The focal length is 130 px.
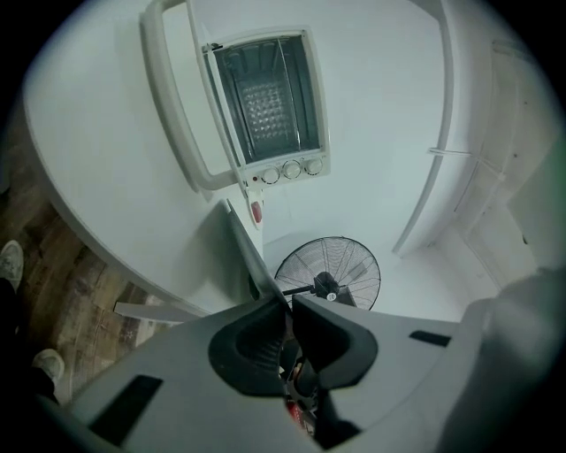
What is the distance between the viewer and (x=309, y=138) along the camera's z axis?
0.315 metres

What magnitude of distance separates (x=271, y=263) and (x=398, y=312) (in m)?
1.502

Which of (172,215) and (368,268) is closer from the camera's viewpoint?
(172,215)

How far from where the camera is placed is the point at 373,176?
691mm

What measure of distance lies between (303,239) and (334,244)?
0.240m

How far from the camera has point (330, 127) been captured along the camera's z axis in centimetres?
49.4

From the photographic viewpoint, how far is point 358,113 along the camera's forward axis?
0.451 m

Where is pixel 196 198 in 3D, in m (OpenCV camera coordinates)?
(-0.118, -0.042, 0.158)

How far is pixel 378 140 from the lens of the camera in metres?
0.542

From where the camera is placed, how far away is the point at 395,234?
117.6cm

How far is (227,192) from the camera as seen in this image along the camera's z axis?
0.263m

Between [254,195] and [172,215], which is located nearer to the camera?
[172,215]

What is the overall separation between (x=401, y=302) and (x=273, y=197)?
68.88 inches

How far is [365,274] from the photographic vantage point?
0.826 m

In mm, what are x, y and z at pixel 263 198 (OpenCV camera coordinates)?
(-111, -161, 675)

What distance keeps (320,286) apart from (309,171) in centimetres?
75.5

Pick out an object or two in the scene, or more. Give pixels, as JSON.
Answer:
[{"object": "wire grid", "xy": [265, 110]}]

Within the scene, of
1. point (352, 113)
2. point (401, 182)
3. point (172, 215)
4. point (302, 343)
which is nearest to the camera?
point (302, 343)
